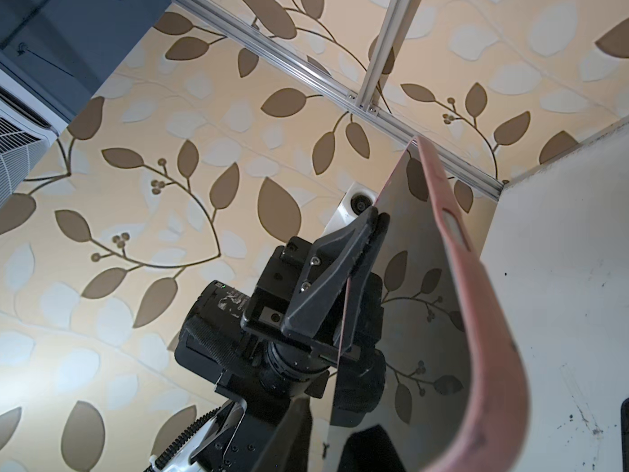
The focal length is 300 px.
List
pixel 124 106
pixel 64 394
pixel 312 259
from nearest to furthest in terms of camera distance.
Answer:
pixel 312 259, pixel 64 394, pixel 124 106

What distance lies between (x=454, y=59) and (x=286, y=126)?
40.9 cm

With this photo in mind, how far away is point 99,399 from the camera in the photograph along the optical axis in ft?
2.087

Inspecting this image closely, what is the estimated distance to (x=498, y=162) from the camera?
698 mm

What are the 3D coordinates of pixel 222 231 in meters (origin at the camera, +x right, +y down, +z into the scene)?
(-0.199, -0.009, 0.716)

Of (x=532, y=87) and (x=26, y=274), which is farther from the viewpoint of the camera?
(x=26, y=274)

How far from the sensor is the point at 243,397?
0.282 metres

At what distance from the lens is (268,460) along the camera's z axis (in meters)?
0.067

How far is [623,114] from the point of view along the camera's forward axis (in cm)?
44.8

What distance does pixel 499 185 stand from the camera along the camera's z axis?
0.751 m

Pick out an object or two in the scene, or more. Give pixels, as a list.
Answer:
- pink phone case (493, 352)
- mirror-like screen (418, 282)

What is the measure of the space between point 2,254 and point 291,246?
0.726 meters

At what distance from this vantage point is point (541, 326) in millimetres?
411

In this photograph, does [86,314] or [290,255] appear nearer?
[290,255]

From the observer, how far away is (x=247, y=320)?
0.678ft

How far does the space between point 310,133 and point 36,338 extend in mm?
681

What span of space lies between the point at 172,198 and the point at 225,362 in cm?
54.3

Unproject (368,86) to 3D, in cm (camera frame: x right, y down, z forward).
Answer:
(13.0, -32.5, 69.9)
